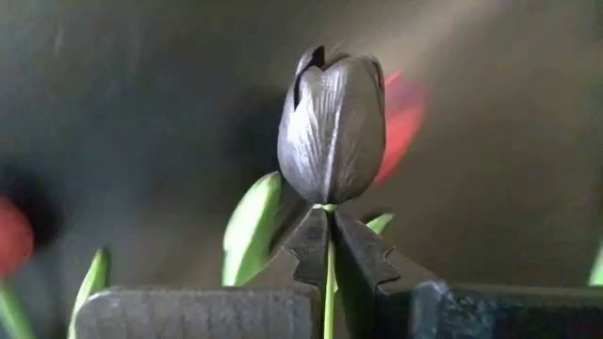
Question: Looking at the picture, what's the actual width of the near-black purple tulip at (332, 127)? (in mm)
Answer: 33 mm, roughly.

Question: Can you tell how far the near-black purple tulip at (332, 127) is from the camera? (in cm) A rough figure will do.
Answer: Depth: 9 cm.

